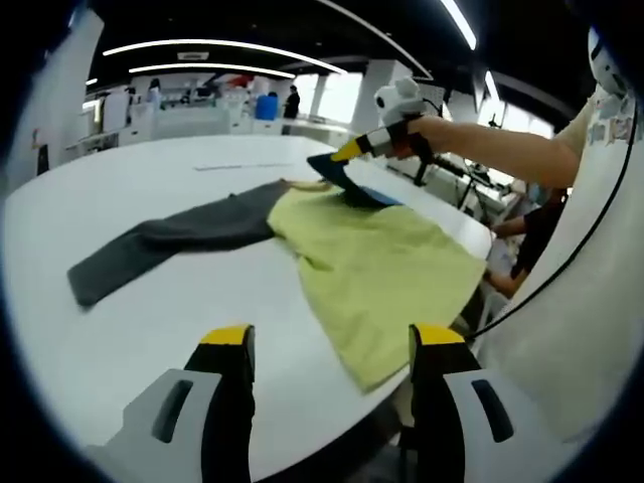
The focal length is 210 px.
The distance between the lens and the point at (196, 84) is 381 cm.
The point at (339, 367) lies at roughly 16 cm from the camera.
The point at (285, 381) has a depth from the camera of 14 cm.
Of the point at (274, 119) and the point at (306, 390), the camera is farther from the point at (274, 119).
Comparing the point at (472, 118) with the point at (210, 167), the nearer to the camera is the point at (210, 167).
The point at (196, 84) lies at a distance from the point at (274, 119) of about 416 cm.
